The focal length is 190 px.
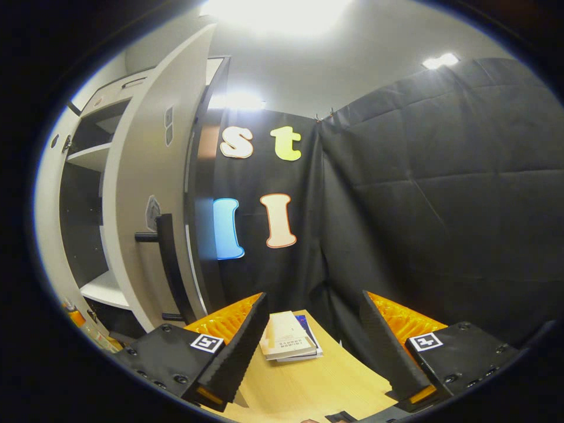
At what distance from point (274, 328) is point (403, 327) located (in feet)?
2.117

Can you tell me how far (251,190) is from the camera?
95.6 cm

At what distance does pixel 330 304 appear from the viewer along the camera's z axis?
3.104 ft

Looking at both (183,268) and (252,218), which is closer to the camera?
(183,268)

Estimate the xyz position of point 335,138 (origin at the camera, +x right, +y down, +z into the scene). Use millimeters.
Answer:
(306, -497, 1011)

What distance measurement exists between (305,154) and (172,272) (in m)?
1.131

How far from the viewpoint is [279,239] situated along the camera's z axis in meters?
0.971

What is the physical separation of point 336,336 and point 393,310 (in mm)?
1142

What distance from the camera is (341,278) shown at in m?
0.869

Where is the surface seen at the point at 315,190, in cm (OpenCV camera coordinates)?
(19.7, -14.3, 110.3)

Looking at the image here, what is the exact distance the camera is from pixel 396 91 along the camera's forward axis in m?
0.574

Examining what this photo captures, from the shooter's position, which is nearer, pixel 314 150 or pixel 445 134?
pixel 445 134

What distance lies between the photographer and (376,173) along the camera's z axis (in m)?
0.719

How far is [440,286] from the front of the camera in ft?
1.339

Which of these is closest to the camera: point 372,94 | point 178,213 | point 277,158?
point 178,213

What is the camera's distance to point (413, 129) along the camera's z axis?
52.8cm

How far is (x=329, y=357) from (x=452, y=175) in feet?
2.704

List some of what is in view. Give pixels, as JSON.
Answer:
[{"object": "wooden table", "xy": [313, 387]}]
